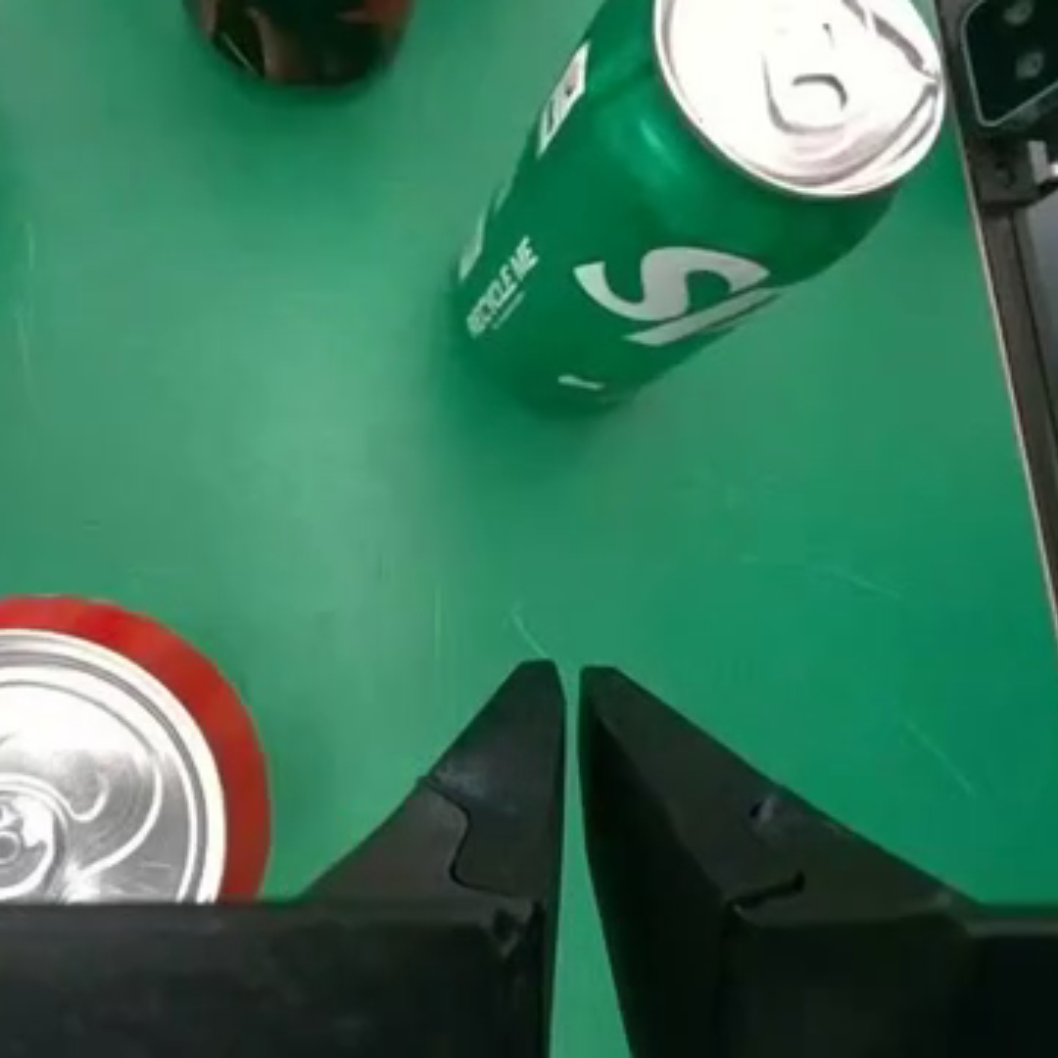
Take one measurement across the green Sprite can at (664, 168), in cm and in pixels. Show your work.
Physical size ≈ 6.2 cm
Endpoints: (547, 101), (830, 263)
Size in pixels = √((830 − 547)² + (263 − 101)²) = 326 px
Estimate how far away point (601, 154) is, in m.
0.170
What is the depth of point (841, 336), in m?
0.304
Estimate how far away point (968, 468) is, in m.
0.311
